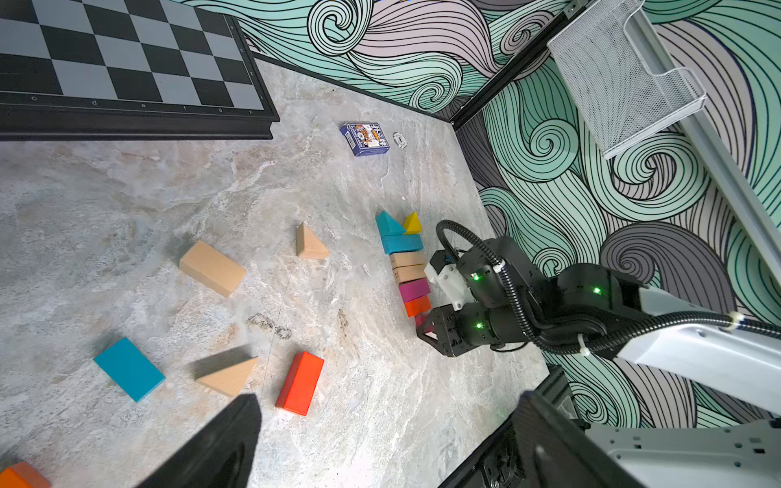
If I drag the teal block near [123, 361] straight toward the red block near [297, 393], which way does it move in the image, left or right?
right

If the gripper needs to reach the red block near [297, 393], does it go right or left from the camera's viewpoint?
left

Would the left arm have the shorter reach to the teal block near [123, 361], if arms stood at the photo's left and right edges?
yes

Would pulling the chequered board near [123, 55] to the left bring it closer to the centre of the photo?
no

